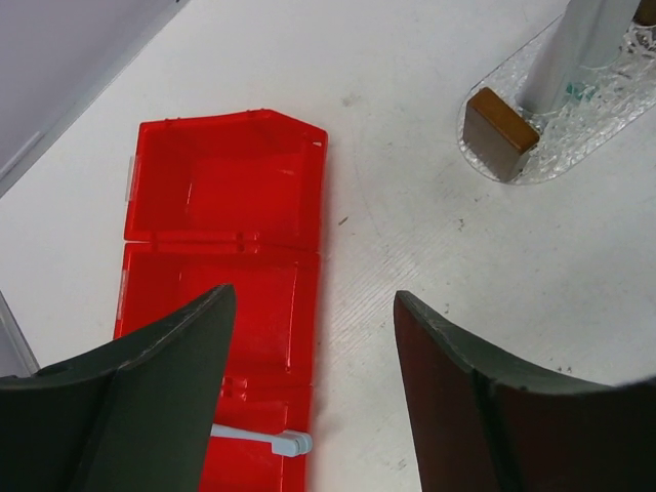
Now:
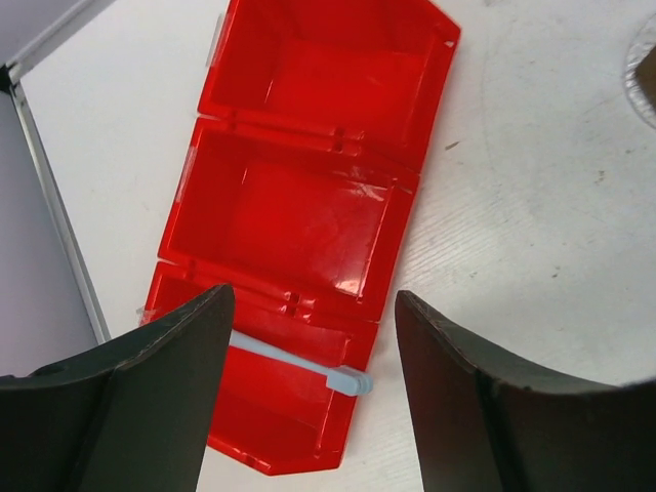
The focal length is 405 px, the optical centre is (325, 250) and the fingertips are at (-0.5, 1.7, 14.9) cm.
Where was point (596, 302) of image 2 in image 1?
[483, 327]
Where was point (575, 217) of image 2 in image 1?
[450, 260]
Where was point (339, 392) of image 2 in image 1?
[284, 455]
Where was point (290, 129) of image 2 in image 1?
[201, 241]
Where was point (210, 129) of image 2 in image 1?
[138, 252]
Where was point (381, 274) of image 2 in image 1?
[303, 342]
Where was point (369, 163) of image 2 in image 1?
[271, 254]
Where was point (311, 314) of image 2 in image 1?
[245, 392]
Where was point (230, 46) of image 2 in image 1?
[143, 180]
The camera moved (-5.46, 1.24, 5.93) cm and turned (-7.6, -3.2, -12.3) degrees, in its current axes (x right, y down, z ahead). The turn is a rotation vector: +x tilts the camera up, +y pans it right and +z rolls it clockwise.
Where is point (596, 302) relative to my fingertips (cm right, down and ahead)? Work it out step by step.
Same point in image 1: (483, 327)
Lens distortion: small
Corrected for the turn = (483, 327) rotated by (7.6, 3.2, 12.3) degrees = (491, 308)
Shift in x = 491 - 596 = -105 px
Pixels from centre = 491 - 325 = 166 px
Depth = (focal length * move right - pixels from centre * move ahead) / shift = (405 * (-5.46) - 166 * 5.93) / (-105) = (-2211.3 - 984.38) / (-105) = -3195.68 / (-105) = 30.4 cm
Right of the camera ≈ 20.6 cm
Down from the camera ≈ 4.0 cm
Offset = (right, down, depth) - fingertips = (20.6, 4.0, 30.4) - (-0.5, 1.7, 14.9) = (21.1, 2.3, 15.5) cm
Between the fingers? no
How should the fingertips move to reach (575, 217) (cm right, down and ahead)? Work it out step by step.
Same point in image 1: (450, 260)
Lens distortion: small
Corrected for the turn = (450, 260) rotated by (7.6, 3.2, 12.3) degrees = (476, 236)
Shift in x = 476 - 575 = -99 px
Pixels from centre = 476 - 325 = 151 px
Depth = (focal length * move right - pixels from centre * move ahead) / shift = (405 * (-5.46) - 151 * 5.93) / (-99) = (-2211.3 - 895.43) / (-99) = -3106.73 / (-99) = 31.4 cm
Right of the camera ≈ 19.7 cm
Down from the camera ≈ -2.6 cm
Offset = (right, down, depth) - fingertips = (19.7, -2.6, 31.4) - (-0.5, 1.7, 14.9) = (20.2, -4.3, 16.5) cm
Between the fingers? no
